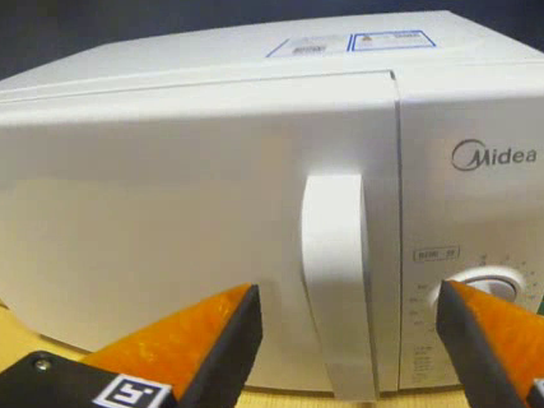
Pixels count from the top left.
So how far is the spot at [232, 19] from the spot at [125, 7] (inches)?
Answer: 6.6 in
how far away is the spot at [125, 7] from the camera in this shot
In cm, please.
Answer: 50.0 cm
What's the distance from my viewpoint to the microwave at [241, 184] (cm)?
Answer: 14.9 cm
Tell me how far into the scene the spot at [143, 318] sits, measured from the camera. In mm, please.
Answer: 222 mm
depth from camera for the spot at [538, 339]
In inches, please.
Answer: 3.8 in
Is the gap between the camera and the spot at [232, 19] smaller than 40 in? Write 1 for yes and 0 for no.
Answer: 1
